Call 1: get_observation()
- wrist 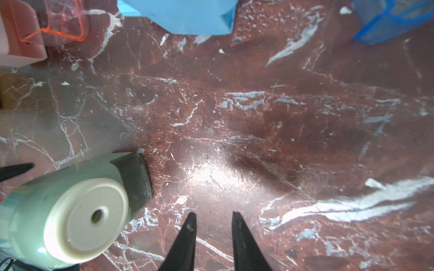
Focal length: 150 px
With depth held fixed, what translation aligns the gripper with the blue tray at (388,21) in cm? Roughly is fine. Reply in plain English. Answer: The lateral and vertical move bringing the gripper in line with the blue tray at (388,21) is 8 centimeters right and 10 centimeters up.
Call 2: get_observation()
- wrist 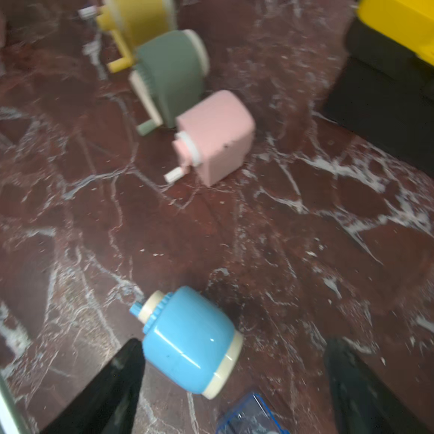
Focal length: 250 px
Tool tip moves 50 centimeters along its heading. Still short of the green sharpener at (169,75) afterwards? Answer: no
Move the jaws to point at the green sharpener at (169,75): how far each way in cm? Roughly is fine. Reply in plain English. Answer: The gripper is lined up with the green sharpener at (169,75) once it moves 7 centimeters left and 9 centimeters up.
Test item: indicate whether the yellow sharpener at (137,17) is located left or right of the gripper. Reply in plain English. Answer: To reach the yellow sharpener at (137,17), the hand has to go left.
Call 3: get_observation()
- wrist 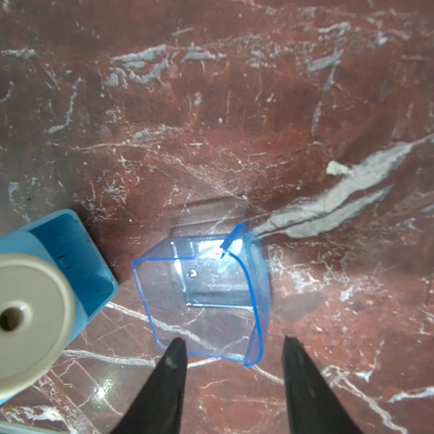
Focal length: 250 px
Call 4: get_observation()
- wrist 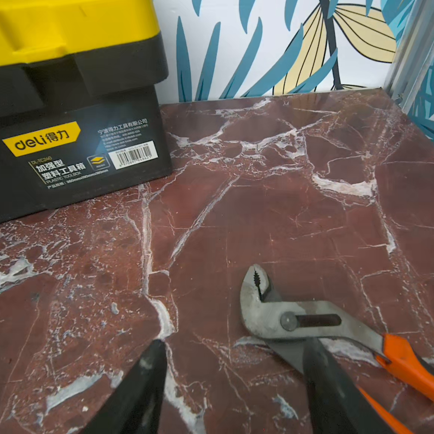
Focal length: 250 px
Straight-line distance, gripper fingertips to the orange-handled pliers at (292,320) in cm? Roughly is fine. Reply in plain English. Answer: The distance from the fingertips to the orange-handled pliers at (292,320) is 8 centimeters.
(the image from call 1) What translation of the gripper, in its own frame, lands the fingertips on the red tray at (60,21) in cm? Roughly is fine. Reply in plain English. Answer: Reaching the red tray at (60,21) means the fingers travel 16 centimeters left, 12 centimeters up and 13 centimeters forward.
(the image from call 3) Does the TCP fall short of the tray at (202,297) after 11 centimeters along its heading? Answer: no
